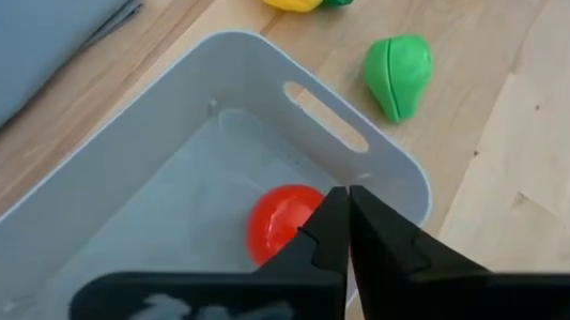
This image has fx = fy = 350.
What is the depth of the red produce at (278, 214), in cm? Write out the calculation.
Real size ≈ 4.5 cm
Opposite edges: (249, 250), (303, 185)
Size in the image = √((303 − 249)² + (250 − 185)²) = 85 px
Distance = focal length × real size / size in the image = 350 × 4.5 / 85 = 18.5 cm
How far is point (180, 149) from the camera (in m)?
0.214
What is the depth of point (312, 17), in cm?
26.6
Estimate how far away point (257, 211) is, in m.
0.188
